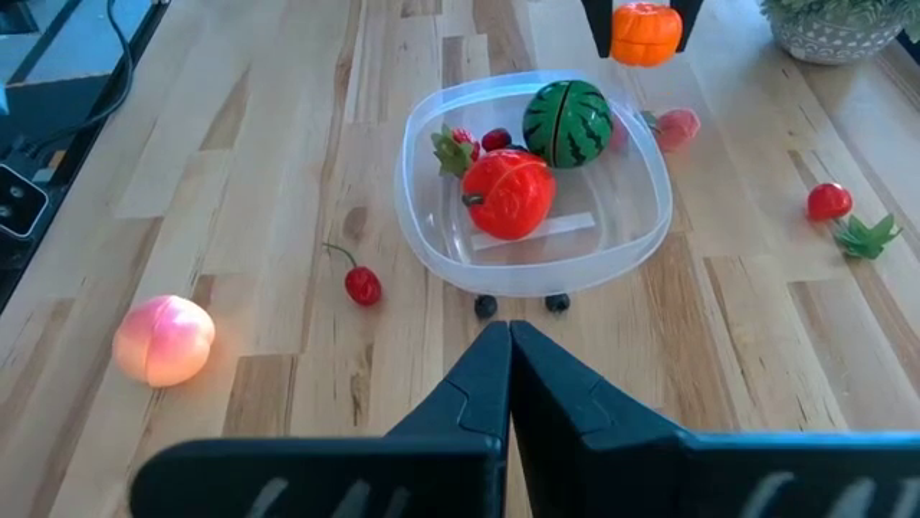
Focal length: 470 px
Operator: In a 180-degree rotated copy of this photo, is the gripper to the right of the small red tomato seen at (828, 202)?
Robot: Yes.
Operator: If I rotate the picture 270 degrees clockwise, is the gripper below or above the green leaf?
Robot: Below.
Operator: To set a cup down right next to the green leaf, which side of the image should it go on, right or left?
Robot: Right.
